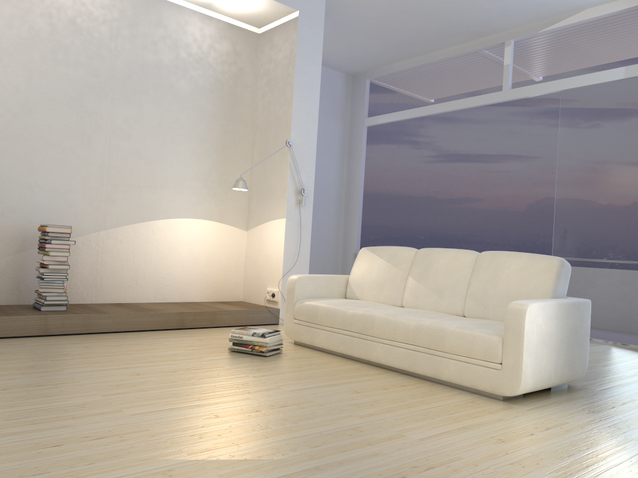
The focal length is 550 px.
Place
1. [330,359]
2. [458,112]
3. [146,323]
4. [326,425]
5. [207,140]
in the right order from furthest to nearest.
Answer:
[458,112] > [207,140] > [146,323] > [330,359] > [326,425]

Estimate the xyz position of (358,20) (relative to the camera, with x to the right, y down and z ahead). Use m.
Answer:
(0.48, -2.64, 6.67)

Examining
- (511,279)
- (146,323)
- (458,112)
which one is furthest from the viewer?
(458,112)

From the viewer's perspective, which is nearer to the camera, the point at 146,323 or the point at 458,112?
the point at 146,323

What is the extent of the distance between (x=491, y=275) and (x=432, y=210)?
7.94 meters

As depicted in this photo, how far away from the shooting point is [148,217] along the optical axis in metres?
5.43

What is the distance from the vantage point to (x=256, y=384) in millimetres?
3143

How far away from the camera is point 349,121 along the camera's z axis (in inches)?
346

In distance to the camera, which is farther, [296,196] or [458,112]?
[458,112]

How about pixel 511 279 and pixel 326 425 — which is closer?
pixel 326 425

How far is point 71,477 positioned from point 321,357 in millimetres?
2403

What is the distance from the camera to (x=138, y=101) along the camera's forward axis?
5338mm

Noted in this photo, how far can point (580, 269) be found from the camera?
5.93 meters

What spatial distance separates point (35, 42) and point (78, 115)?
673 mm

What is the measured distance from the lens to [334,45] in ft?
24.6

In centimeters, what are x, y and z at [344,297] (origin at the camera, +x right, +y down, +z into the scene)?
(22, 52, 490)

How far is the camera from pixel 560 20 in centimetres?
623

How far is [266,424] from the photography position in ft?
8.00

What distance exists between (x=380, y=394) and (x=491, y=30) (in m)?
5.27

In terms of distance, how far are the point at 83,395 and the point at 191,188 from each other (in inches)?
129

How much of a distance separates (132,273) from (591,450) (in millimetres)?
4248

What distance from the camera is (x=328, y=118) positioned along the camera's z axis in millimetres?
8502

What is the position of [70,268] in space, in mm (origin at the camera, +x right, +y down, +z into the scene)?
(-2240, 266, 4973)
